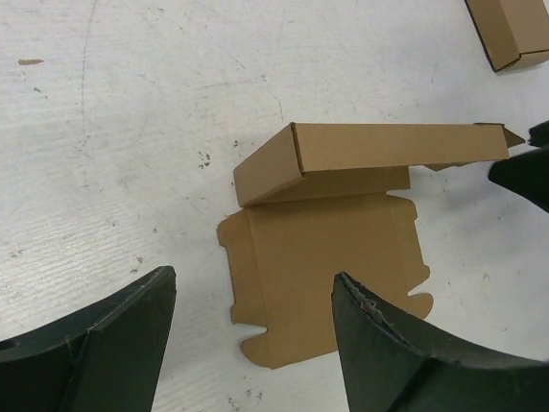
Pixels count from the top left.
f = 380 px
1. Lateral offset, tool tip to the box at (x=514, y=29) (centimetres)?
The lateral offset of the box at (x=514, y=29) from the gripper fingertips is 24.4 centimeters to the right.
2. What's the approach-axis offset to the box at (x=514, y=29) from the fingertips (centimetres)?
Only counting the approach direction, the box at (x=514, y=29) is forward of the fingertip plane by 30.8 centimeters.
